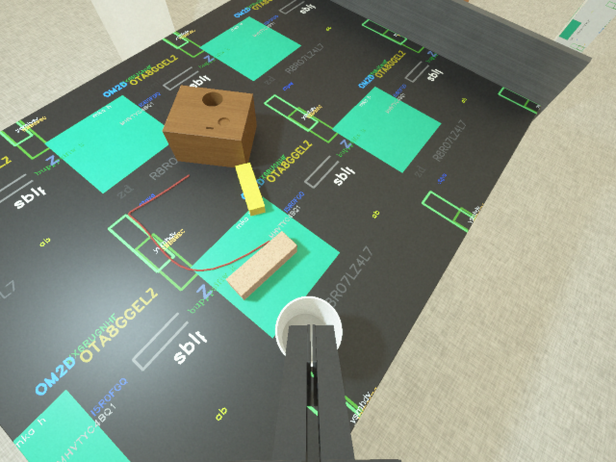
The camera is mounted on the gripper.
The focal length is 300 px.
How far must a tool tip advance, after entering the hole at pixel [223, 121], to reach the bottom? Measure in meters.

0.004

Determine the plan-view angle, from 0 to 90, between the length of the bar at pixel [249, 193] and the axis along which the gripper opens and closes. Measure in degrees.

71

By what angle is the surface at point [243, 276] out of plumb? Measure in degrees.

90

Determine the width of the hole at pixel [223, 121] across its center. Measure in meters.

0.021

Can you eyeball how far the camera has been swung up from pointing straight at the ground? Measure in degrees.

26

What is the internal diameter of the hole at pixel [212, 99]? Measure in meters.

0.037

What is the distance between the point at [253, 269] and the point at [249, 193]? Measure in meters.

0.142

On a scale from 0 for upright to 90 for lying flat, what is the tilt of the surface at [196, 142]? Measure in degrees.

0

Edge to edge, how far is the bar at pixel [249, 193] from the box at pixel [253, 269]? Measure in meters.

0.060

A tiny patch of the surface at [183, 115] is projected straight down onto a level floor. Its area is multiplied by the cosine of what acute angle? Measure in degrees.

0

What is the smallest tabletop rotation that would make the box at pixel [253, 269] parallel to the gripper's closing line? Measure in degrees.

45

